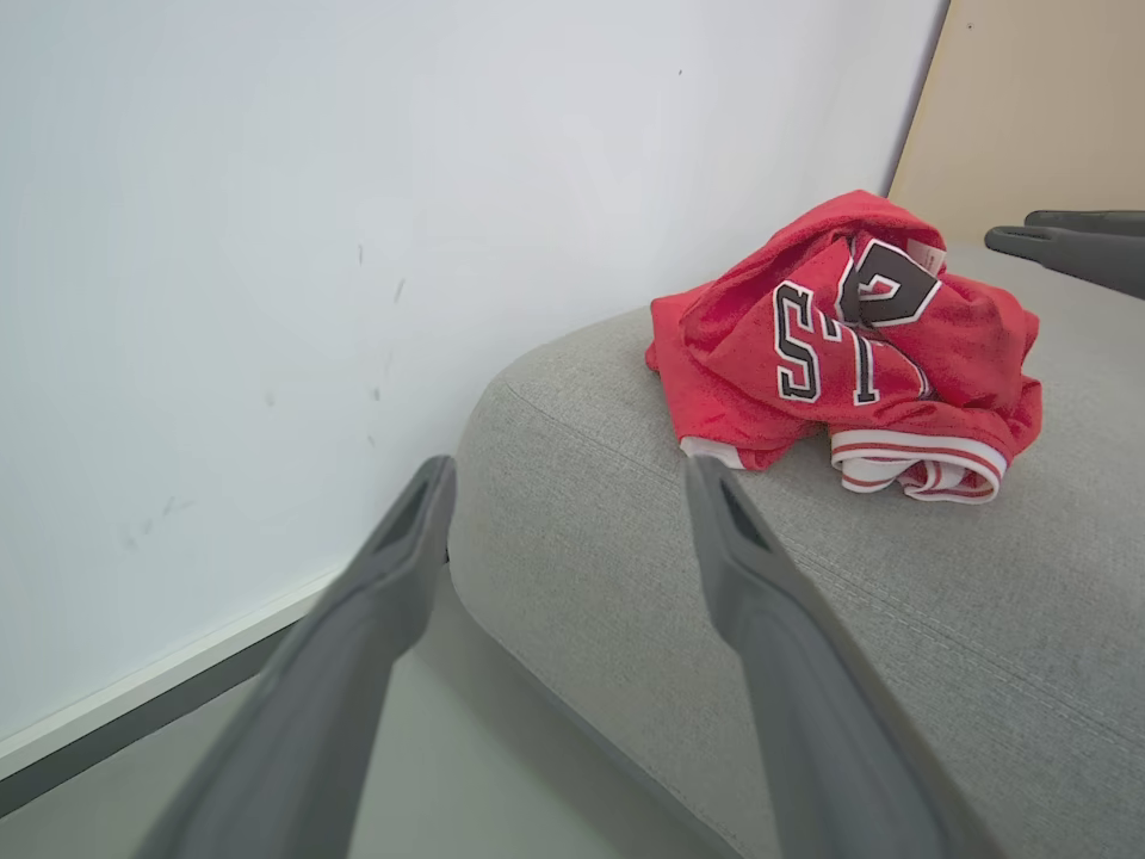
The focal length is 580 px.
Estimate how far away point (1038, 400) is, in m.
0.330
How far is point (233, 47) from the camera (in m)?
0.342
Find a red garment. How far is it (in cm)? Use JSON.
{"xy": [843, 338], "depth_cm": 29.9}
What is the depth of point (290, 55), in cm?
36.7
